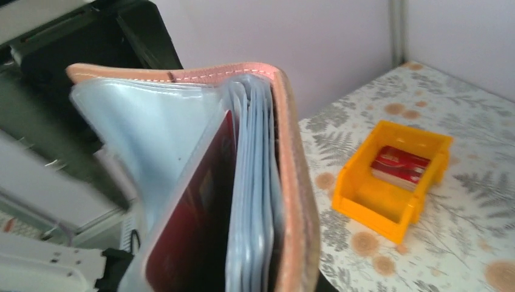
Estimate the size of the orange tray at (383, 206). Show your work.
Actual size ≈ 18.2 cm
Opposite edges: (364, 224), (416, 129)
Size in the image = √((416 − 364)² + (224 − 129)²) = 108 px
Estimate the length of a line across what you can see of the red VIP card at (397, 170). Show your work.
Actual size ≈ 6.2 cm
Opposite edges: (393, 183), (404, 151)
Size in the image = √((404 − 393)² + (183 − 151)²) = 34 px
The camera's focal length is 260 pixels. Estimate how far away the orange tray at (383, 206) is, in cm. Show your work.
Distance from the camera = focal length × actual size ÷ size in the image = 260 × 18.2 ÷ 108 = 43.8 cm
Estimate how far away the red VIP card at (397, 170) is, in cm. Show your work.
Distance from the camera = focal length × actual size ÷ size in the image = 260 × 6.2 ÷ 34 = 47.4 cm
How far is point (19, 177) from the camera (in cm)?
58.8
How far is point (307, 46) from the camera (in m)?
0.615
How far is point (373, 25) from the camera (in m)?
0.636
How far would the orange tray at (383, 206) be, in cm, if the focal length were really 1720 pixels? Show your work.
Distance from the camera = focal length × actual size ÷ size in the image = 1720 × 18.2 ÷ 108 = 289.9 cm
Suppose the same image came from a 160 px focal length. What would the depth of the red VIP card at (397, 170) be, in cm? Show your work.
Distance from the camera = focal length × actual size ÷ size in the image = 160 × 6.2 ÷ 34 = 29.2 cm
